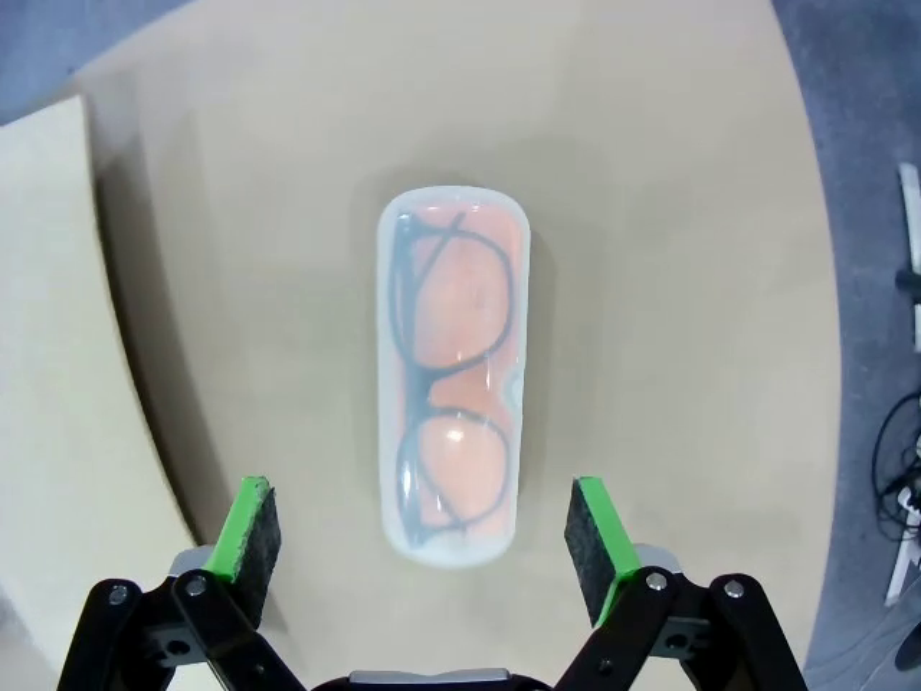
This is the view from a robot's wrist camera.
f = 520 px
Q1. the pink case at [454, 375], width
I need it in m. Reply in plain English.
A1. To grasp the pink case at [454, 375], the gripper must open about 0.067 m.

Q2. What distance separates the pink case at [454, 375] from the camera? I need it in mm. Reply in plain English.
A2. In this image, the depth of the pink case at [454, 375] is roughly 235 mm.

